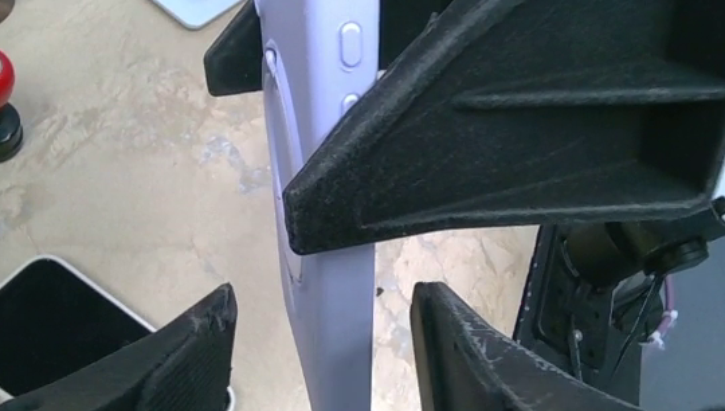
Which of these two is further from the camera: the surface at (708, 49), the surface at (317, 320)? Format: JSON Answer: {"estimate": "surface at (317, 320)"}
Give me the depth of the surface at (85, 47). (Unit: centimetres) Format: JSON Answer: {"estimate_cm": 43.8}
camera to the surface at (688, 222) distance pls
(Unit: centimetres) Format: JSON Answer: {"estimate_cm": 41.1}
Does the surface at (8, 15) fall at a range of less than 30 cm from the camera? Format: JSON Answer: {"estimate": false}
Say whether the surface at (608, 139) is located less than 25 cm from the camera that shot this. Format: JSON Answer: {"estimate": true}
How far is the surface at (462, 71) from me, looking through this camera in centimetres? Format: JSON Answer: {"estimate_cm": 9.3}
